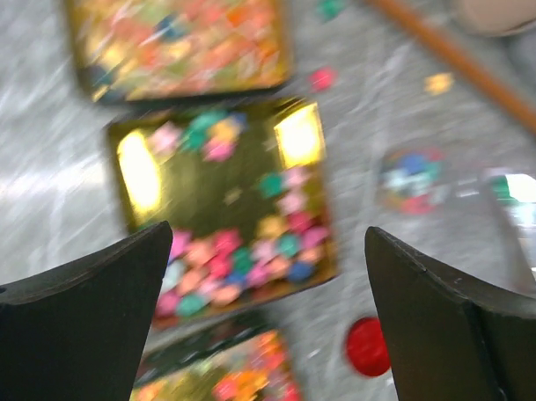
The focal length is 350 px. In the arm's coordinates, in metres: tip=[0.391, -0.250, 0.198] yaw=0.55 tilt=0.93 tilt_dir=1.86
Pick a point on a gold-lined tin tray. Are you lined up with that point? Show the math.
Gold-lined tin tray: pixel (208, 196)
Where the gripper would land, going straight down: (213, 212)
Error right in the image ≈ -0.004 m
Error up in the image ≈ 0.014 m
Image right, in the arm's axes = (cos(yaw), sin(yaw)) = (cos(0.55), sin(0.55)) = (0.853, 0.523)
Image up, in the arm's axes = (-sin(yaw), cos(yaw)) = (-0.523, 0.853)
Move = error right × image right + error up × image up = -0.004 × (0.853, 0.523) + 0.014 × (-0.523, 0.853) = (-0.011, 0.010) m
Target = tip + move = (0.391, -0.250) + (-0.011, 0.010) = (0.380, -0.240) m
Length of the move = √((-0.011)² + 0.010²) = 0.015 m
Lined up (within 0.02 m)? 0.015 < 0.02, so yes
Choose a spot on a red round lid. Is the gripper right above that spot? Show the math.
Red round lid: pixel (366, 350)
Where the gripper would land, going straight down: (213, 212)
Error right in the image ≈ 0.169 m
Error up in the image ≈ -0.154 m
Image right, in the arm's axes = (cos(yaw), sin(yaw)) = (cos(0.55), sin(0.55)) = (0.853, 0.523)
Image up, in the arm's axes = (-sin(yaw), cos(yaw)) = (-0.523, 0.853)
Move = error right × image right + error up × image up = 0.169 × (0.853, 0.523) + (-0.154) × (-0.523, 0.853) = (0.225, -0.043) m
Target = tip + move = (0.391, -0.250) + (0.225, -0.043) = (0.616, -0.293) m
Length of the move = √(0.225² + (-0.043)²) = 0.229 m
Lined up (within 0.02 m)? 0.229 ≥ 0.02, so no
